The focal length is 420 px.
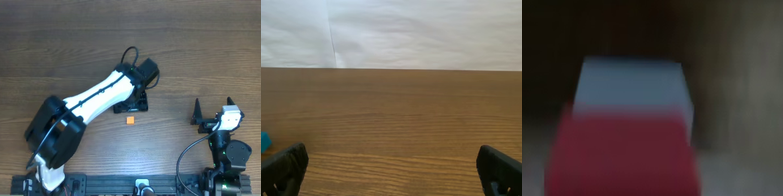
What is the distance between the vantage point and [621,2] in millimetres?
107

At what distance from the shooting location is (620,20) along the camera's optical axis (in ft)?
0.358

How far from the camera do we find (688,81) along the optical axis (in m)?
0.117

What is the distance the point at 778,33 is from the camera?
0.114 m

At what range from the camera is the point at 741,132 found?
0.125 metres

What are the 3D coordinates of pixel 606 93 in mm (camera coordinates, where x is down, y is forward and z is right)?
(-1, 92, -10)

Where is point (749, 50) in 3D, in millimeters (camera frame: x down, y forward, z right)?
(-12, 115, 25)

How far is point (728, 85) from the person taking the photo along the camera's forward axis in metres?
0.119

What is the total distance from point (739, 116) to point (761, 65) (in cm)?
1.6

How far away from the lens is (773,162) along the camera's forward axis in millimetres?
130

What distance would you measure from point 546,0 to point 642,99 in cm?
3.8

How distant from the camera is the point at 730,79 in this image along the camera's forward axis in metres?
0.118

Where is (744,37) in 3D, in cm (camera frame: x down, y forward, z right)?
(-1.5, 11.3, 2.4)

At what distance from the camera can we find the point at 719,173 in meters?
0.131
